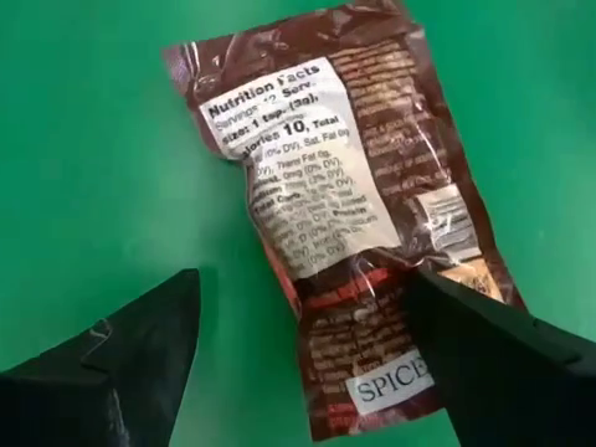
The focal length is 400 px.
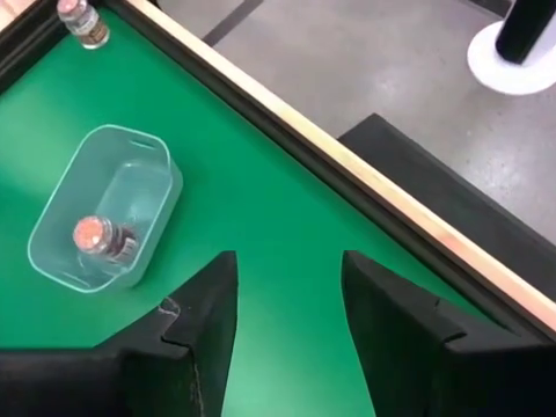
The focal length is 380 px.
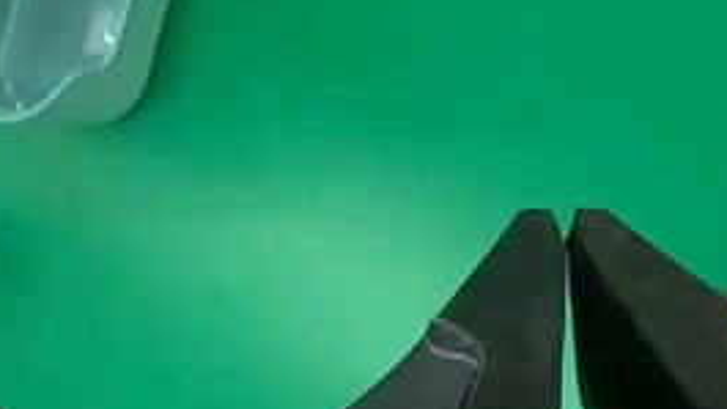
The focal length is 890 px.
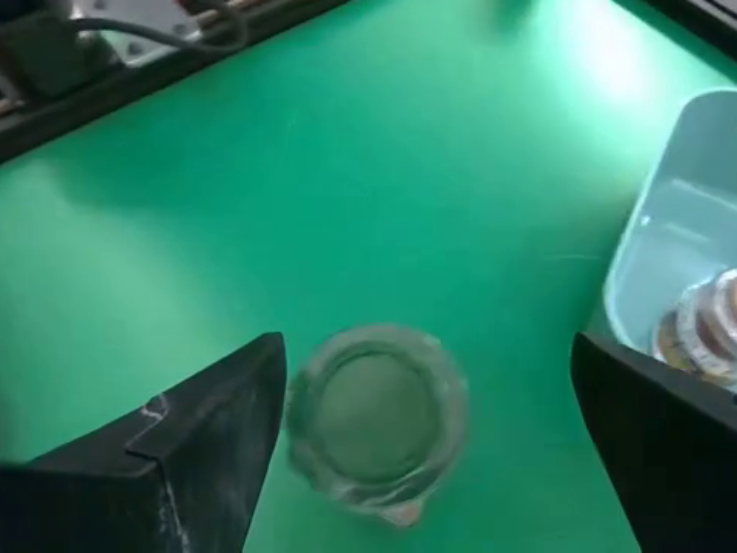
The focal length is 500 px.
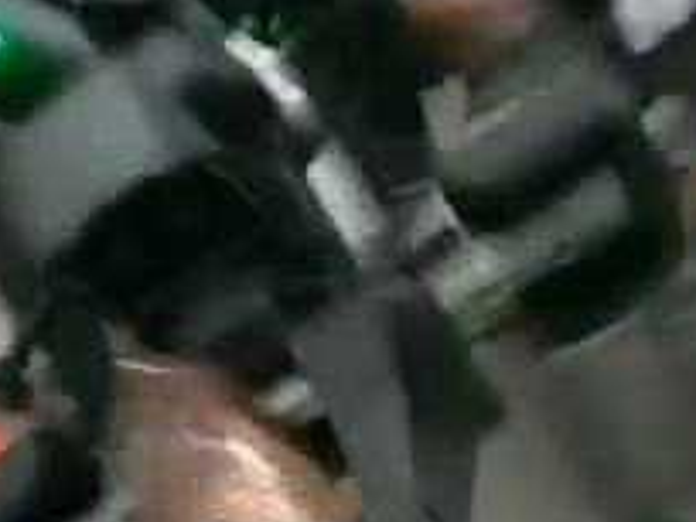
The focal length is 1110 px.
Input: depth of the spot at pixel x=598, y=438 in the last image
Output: about 1809 millimetres
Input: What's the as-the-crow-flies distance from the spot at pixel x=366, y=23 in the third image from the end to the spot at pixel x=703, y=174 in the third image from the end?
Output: about 153 millimetres
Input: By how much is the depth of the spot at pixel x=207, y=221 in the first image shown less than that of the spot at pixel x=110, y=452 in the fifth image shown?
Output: 139 millimetres
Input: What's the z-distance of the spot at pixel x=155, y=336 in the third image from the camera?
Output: about 403 millimetres
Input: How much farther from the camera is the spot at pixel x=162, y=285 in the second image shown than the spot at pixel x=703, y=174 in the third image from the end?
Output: 56 millimetres
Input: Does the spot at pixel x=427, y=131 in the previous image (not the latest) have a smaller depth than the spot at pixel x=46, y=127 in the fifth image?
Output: no
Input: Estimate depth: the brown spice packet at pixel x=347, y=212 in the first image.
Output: about 107 millimetres
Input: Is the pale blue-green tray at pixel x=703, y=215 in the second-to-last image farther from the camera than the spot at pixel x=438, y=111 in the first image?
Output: yes
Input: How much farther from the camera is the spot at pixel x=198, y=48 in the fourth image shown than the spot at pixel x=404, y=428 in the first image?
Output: 198 millimetres
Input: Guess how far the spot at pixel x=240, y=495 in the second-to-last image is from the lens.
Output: about 81 millimetres
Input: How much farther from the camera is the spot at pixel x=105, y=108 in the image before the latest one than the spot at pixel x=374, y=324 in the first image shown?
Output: 215 millimetres
